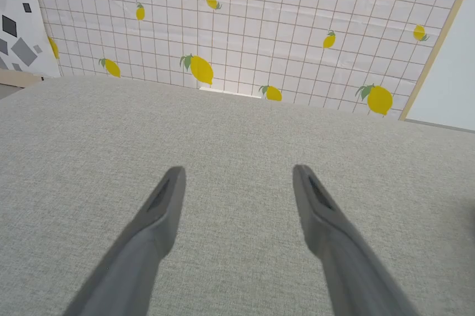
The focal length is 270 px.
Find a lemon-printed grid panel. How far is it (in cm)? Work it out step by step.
Position in the image: (234, 32)
Endpoints: (55, 41), (435, 41)
Span in the image = 435 - 55 = 380 px
Real span ≈ 119.3 cm
Depth = focal length · real span / span in the image = 270 · 119.3 / 380 = 84.8 cm
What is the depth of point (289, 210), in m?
0.231
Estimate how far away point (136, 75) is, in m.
0.957
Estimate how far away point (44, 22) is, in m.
0.918
